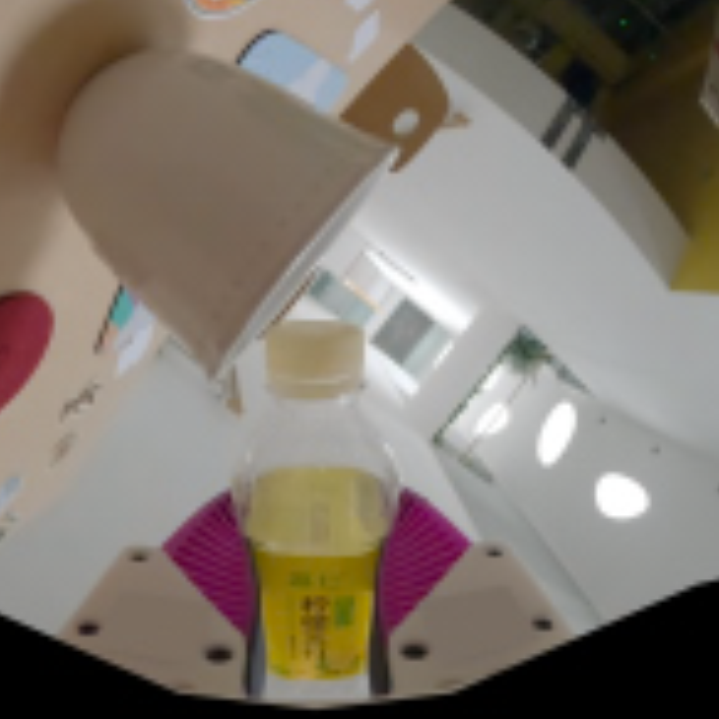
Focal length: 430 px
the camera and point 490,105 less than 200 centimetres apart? No
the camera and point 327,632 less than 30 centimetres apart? Yes
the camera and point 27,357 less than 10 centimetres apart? No
